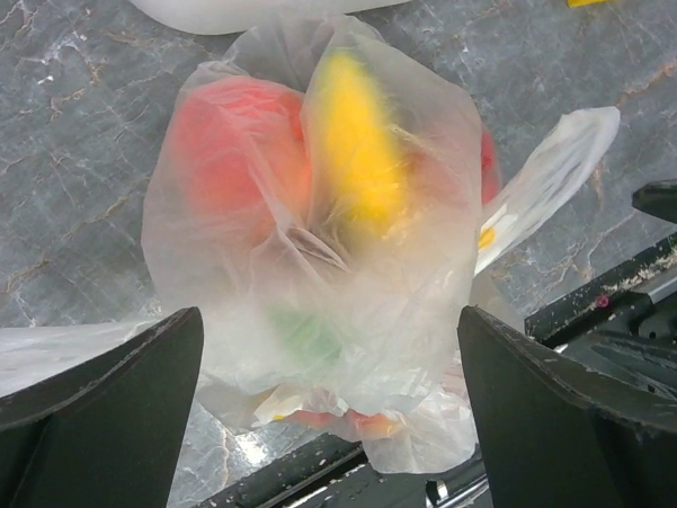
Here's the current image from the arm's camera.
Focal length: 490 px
sensor-to-fake fruits at 234,145 distance:
19.6 cm
the surface at 0,115 distance from lens:
28.9 cm
camera range to the surface at 19,220:
29.6 cm
